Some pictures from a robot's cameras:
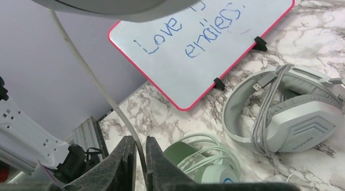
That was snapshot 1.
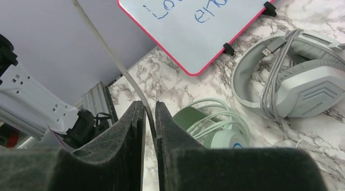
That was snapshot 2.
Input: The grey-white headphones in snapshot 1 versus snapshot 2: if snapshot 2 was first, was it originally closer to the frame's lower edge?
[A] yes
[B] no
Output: [B] no
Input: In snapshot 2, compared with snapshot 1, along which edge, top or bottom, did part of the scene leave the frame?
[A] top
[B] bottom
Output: [A] top
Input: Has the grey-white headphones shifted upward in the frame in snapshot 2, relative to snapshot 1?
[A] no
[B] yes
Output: [B] yes
